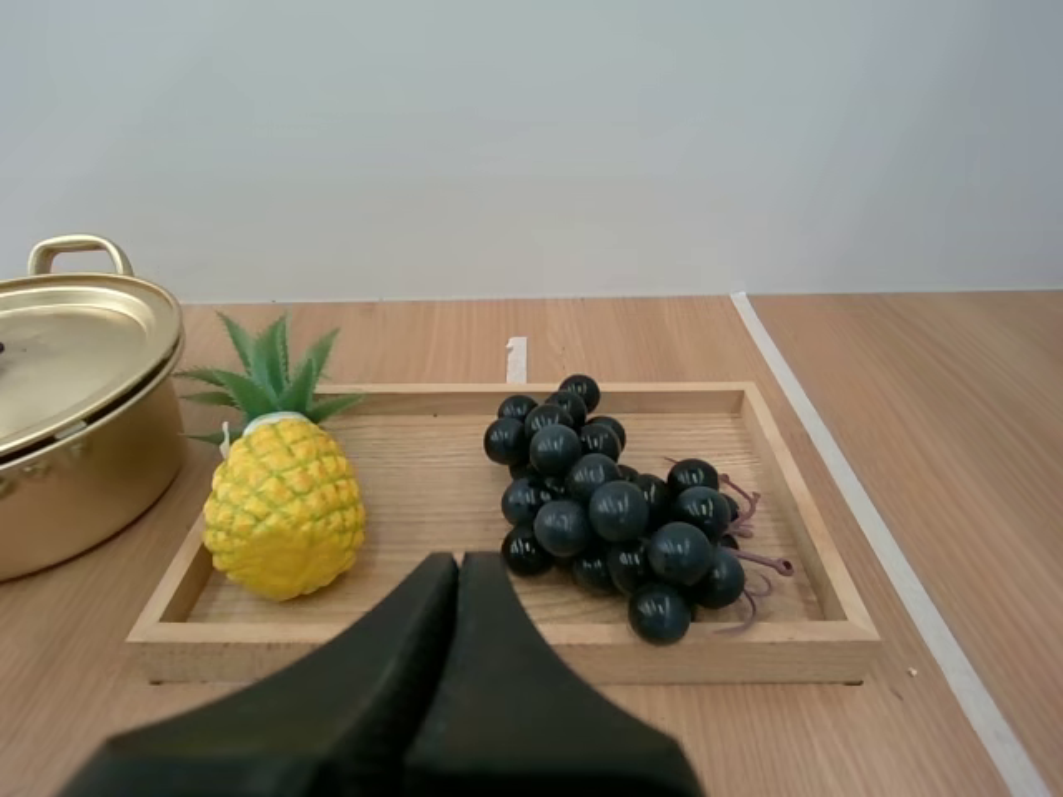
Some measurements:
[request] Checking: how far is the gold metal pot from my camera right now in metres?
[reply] 0.254
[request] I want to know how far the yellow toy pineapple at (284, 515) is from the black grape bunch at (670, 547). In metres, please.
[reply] 0.132
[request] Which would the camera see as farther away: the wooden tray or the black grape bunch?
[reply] wooden tray
